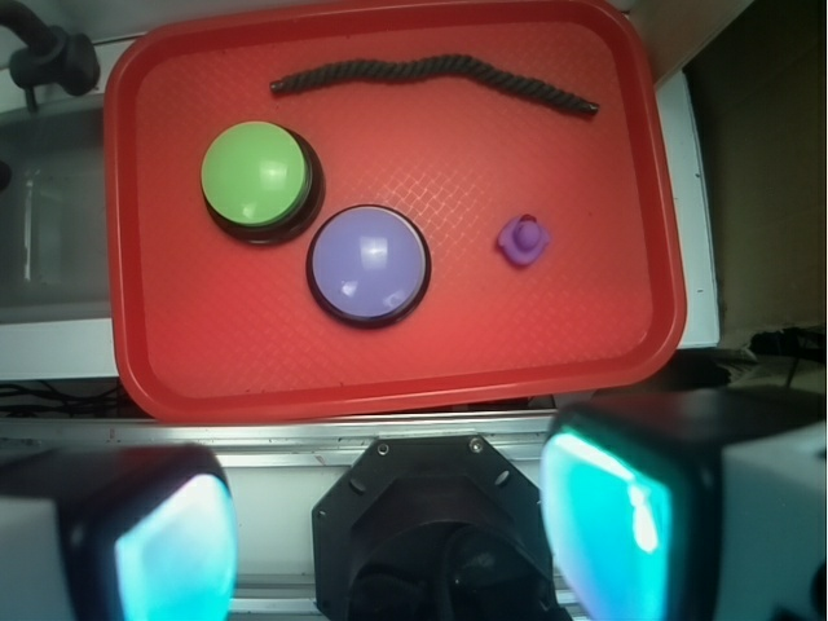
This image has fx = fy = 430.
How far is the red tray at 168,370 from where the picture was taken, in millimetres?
308
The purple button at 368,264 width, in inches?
3.3
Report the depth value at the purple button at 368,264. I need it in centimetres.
28.3
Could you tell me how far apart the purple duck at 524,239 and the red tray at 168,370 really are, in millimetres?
271
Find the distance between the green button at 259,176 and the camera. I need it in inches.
11.1
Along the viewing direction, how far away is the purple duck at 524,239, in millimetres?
290
